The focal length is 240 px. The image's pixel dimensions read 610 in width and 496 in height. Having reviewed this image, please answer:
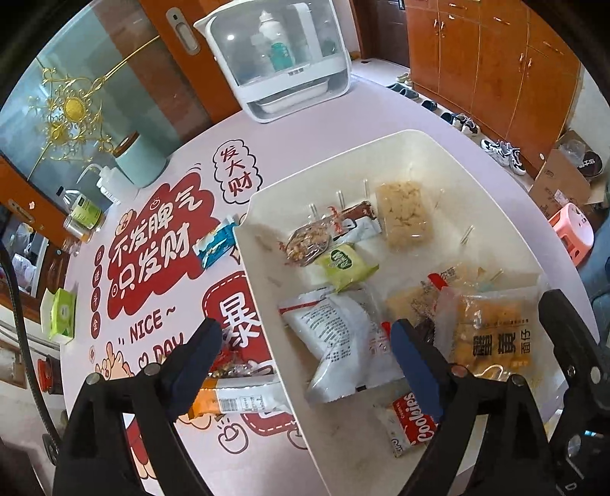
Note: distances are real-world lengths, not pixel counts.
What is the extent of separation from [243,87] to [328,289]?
40.1 centimetres

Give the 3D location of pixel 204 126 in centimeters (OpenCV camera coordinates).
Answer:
(-28.3, -37.8, 55.3)

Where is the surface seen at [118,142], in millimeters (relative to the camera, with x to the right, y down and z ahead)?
(-521, -327, 444)

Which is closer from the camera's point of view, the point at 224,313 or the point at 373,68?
the point at 224,313

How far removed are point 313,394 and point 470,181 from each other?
248 mm

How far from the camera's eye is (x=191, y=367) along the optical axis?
0.076 meters

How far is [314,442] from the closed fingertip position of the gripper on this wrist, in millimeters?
101

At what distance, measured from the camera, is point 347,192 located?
275 mm

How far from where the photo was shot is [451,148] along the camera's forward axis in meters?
0.303

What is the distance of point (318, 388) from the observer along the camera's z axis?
173 mm

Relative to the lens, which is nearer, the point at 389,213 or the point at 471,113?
the point at 389,213

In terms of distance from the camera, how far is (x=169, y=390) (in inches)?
2.40

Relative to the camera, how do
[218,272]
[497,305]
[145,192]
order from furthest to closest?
[145,192]
[218,272]
[497,305]

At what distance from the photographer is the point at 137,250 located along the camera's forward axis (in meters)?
0.390

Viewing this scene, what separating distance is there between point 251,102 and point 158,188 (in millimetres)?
295

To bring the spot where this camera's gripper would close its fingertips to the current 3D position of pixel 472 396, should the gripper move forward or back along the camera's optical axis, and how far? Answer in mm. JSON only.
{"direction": "back", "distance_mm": 79}

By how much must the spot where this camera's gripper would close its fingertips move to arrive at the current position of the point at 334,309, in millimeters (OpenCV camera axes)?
(27, 9, 69)

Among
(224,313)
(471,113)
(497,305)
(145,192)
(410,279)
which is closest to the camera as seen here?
(497,305)

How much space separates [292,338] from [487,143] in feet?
5.724

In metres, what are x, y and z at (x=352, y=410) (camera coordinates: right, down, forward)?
(0.049, 0.151, 0.194)

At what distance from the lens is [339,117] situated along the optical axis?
0.399m

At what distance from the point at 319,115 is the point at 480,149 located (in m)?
0.321

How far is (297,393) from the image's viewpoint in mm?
157

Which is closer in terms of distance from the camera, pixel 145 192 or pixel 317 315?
pixel 317 315

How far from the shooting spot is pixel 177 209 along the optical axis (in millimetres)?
402

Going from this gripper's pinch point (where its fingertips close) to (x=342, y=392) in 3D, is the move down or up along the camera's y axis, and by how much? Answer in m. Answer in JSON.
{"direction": "down", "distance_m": 0.077}
